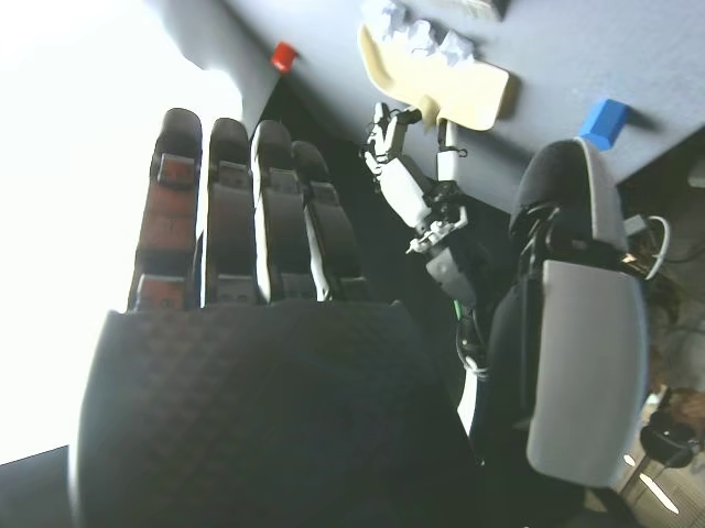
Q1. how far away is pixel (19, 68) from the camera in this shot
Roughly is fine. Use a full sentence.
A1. Pixel (19, 68) appears at a camera distance of 0.37 m.

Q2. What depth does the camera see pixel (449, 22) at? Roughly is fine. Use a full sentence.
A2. In this image, the depth of pixel (449, 22) is roughly 0.32 m.

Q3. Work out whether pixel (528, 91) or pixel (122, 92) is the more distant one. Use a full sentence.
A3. From the camera's viewpoint, the farther of pixel (528, 91) and pixel (122, 92) is pixel (122, 92).

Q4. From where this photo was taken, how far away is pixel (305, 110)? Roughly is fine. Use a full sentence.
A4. In this image, the depth of pixel (305, 110) is roughly 0.75 m.

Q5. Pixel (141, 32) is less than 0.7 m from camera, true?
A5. yes

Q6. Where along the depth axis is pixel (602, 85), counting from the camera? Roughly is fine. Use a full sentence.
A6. From where the picture was taken, pixel (602, 85) is about 0.31 m away.

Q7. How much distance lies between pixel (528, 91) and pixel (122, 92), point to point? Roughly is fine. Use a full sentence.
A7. The vector from pixel (528, 91) to pixel (122, 92) has a length of 0.51 m.

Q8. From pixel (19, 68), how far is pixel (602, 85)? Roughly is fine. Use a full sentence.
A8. The distance from pixel (19, 68) to pixel (602, 85) is 0.62 m.

